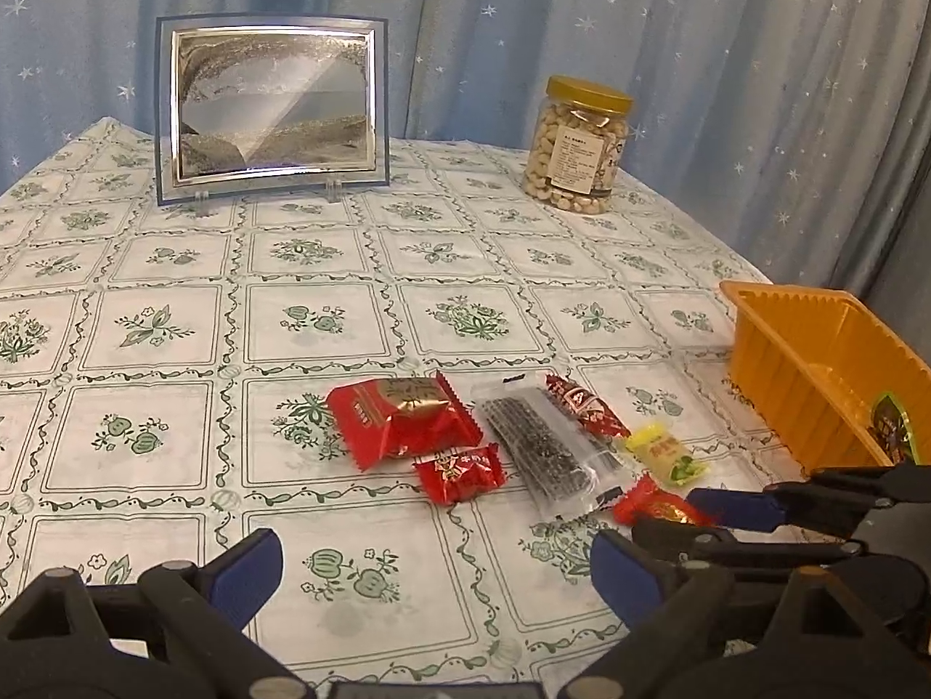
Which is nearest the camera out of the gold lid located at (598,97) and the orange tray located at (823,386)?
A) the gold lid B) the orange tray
B
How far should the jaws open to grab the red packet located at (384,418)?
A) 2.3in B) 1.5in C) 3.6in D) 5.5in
B
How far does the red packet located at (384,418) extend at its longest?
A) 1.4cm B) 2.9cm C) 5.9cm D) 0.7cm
C
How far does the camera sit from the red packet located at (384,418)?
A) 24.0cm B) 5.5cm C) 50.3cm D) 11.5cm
A
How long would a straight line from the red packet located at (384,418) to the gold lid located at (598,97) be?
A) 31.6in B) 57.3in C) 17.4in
C
